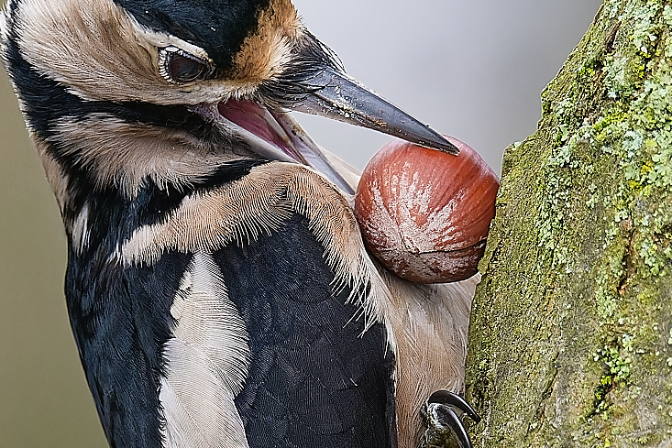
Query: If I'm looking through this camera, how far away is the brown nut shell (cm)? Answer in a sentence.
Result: Relative to the camera, the brown nut shell sits at a depth of 24.1 centimeters.
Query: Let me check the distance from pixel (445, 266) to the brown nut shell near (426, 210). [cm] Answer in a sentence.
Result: The brown nut shell near (426, 210) lies at a distance from pixel (445, 266) of about 0.9 centimeters.
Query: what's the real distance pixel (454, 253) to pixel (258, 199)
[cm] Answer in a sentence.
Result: A straight line from pixel (454, 253) to pixel (258, 199) would be 3.0 centimeters long.
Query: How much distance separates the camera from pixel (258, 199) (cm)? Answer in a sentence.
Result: The estimated depth of pixel (258, 199) from the camera is 25.3 centimeters.
